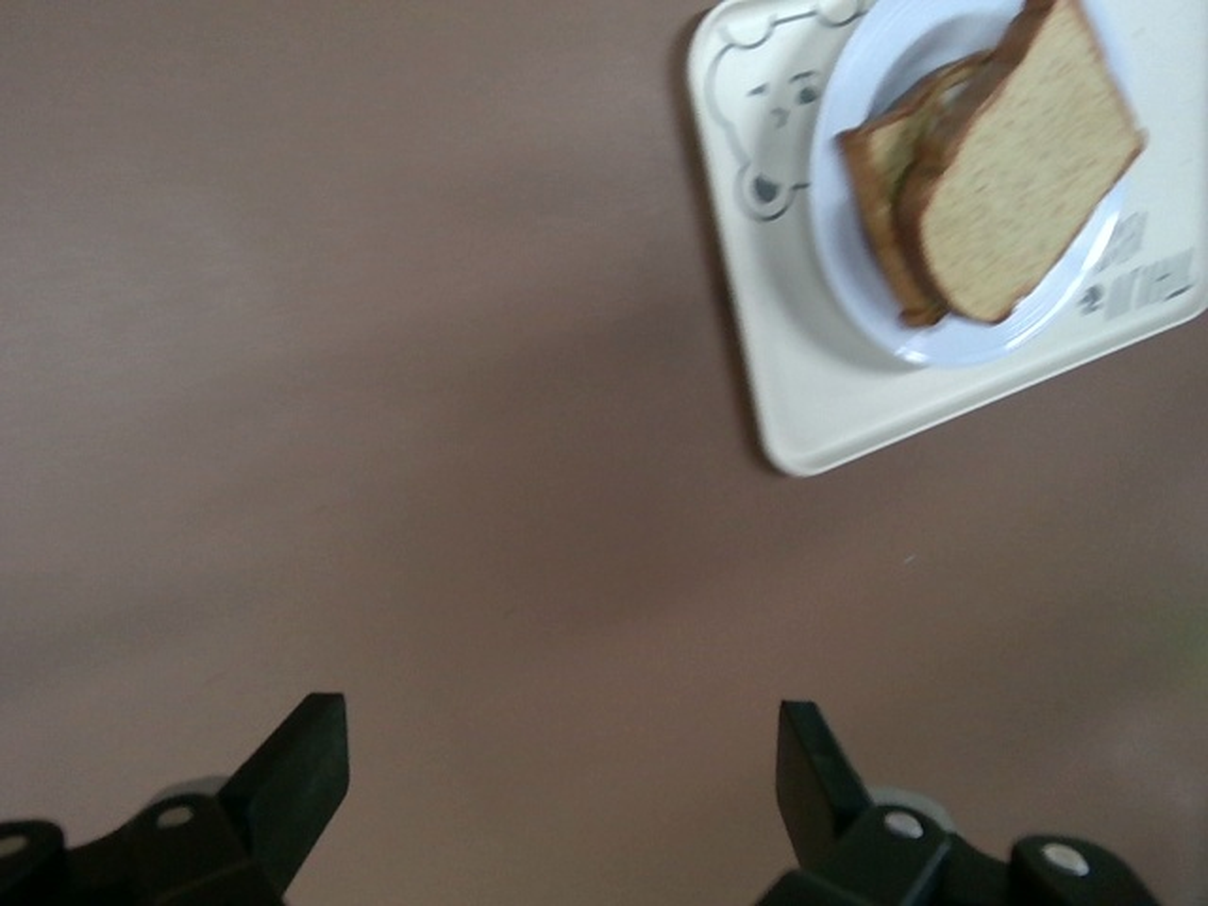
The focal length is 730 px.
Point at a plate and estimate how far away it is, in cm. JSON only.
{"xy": [903, 38], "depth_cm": 38.6}
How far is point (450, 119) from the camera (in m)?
0.345
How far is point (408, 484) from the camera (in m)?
0.382
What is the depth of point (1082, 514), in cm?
54.3
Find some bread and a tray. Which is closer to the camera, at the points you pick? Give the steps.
Bread: at (1016, 165), depth ≈ 36.9 cm
Tray: at (837, 397), depth ≈ 45.2 cm
Depths: 36.9 < 45.2
Answer: bread
